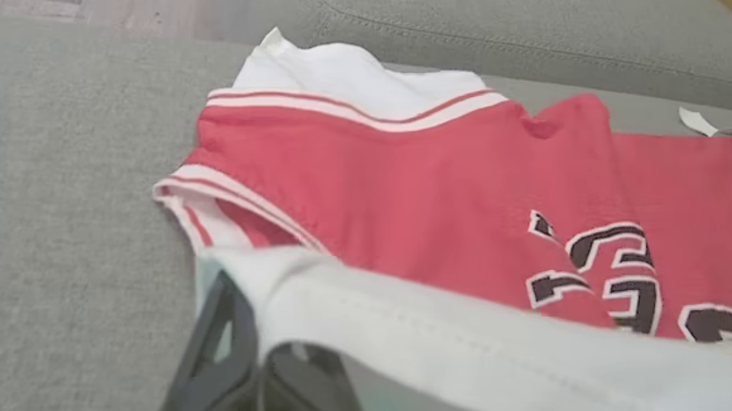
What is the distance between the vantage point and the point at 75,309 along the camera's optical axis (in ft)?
0.598

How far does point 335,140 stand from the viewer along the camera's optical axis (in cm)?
27.4

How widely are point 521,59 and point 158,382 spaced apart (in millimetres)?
482

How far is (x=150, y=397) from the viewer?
169mm

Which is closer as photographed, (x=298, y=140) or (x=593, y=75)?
(x=298, y=140)

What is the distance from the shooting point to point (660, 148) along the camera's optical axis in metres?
0.359

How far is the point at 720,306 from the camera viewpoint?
10.44 inches

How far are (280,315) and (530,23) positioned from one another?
54.9cm

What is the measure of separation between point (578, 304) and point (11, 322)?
19.2cm

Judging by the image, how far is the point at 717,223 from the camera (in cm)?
31.5

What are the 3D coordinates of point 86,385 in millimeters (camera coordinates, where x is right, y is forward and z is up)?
(-80, 166, -52)

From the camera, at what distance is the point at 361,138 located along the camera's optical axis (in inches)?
11.18

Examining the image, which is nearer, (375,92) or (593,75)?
(375,92)

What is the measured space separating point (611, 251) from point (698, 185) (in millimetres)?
110

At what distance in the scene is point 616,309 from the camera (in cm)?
24.1

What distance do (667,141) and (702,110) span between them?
0.450 ft

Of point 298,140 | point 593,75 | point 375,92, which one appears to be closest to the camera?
point 298,140

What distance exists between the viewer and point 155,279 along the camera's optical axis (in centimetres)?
20.0

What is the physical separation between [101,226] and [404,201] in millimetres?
121

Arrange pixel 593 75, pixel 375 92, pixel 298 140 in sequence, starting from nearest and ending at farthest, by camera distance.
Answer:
pixel 298 140
pixel 375 92
pixel 593 75

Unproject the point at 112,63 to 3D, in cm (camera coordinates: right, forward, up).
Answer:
(-13.0, 30.5, 7.4)

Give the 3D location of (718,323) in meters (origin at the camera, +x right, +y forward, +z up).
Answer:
(0.134, 0.258, -0.046)

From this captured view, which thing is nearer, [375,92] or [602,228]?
[602,228]
